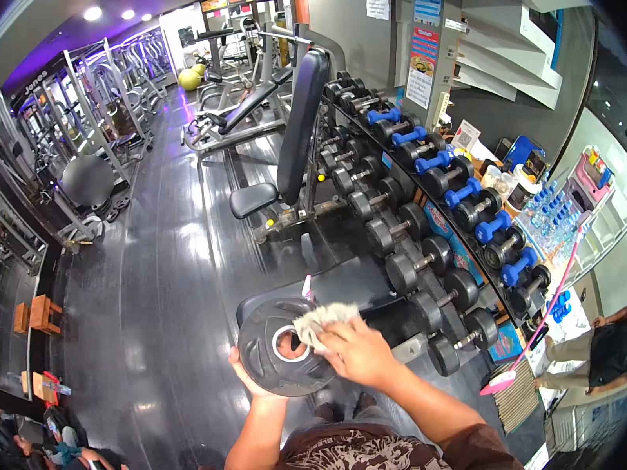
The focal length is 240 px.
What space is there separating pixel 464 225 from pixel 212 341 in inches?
64.01

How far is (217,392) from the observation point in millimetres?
1256

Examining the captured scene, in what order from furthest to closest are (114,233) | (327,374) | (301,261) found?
1. (114,233)
2. (301,261)
3. (327,374)

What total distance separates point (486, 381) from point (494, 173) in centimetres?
144.9

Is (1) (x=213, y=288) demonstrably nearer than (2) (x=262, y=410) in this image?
No

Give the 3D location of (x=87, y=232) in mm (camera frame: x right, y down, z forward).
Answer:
(-2771, -34, 2002)

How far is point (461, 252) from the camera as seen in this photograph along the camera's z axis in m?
1.674

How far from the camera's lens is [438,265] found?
1046 millimetres

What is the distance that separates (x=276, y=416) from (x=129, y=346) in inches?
74.62

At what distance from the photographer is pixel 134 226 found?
2319 mm

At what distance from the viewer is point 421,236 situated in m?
1.142

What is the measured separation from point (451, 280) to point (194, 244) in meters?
2.023

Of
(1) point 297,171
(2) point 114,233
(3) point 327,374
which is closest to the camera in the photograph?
(3) point 327,374

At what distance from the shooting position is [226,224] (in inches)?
83.57

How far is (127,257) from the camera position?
6.547ft

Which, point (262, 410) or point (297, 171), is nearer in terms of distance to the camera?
point (262, 410)

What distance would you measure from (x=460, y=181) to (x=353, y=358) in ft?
3.416

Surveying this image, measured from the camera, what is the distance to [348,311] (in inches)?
17.33

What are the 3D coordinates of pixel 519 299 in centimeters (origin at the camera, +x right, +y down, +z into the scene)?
(88.5, 27.2, 72.4)

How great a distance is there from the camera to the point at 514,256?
79.5cm

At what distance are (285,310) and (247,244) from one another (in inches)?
64.44

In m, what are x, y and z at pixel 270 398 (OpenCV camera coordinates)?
(-0.072, 0.283, 0.345)

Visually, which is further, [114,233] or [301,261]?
[114,233]
